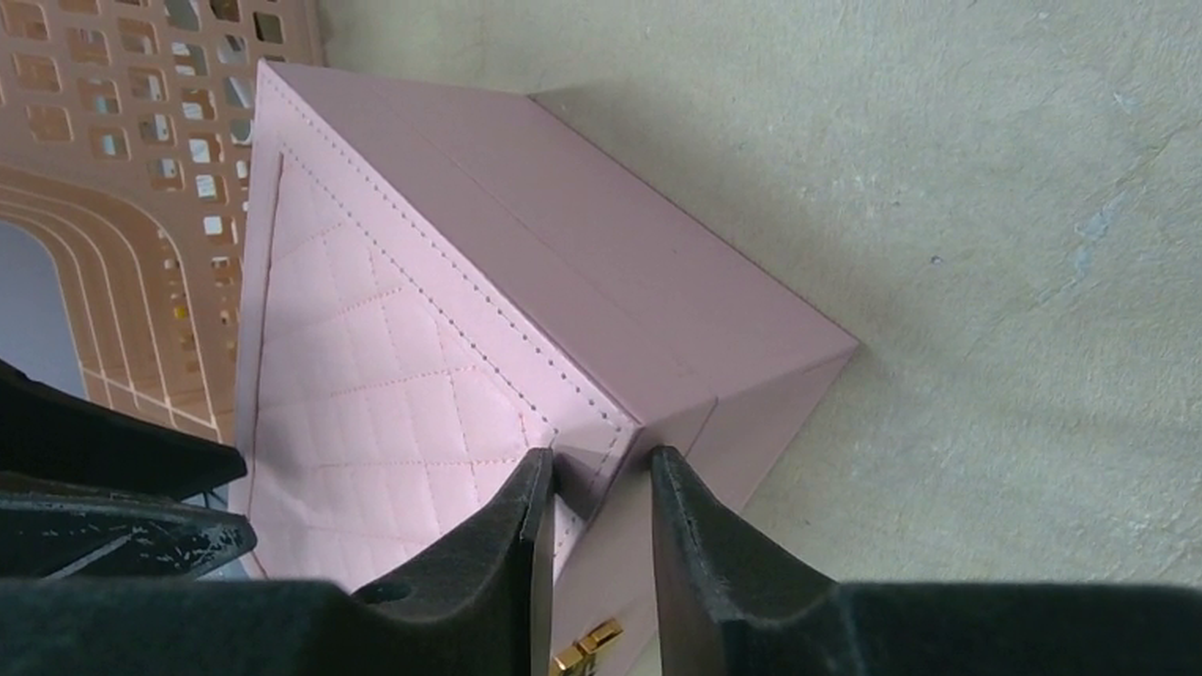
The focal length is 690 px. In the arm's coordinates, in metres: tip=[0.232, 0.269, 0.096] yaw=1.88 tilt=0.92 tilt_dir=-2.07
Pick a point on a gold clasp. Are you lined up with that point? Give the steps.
Gold clasp: pixel (574, 662)
Going straight down, the gripper lands at: (605, 459)
Error right in the image ≈ -0.027 m
Error up in the image ≈ -0.074 m
Image right, in the arm's axes = (cos(yaw), sin(yaw)) = (cos(1.88), sin(1.88)) = (-0.304, 0.953)
Image up, in the arm's axes = (-sin(yaw), cos(yaw)) = (-0.953, -0.304)
Move = error right · image right + error up · image up = -0.027 · (-0.304, 0.953) + (-0.074) · (-0.953, -0.304) = (0.079, -0.003) m
Goal = tip + move = (0.232, 0.269) + (0.079, -0.003) = (0.311, 0.266) m
Length of the move = √(0.079² + (-0.003)²) = 0.079 m
Lined up (within 0.02 m)? 0.079 ≥ 0.02, so no
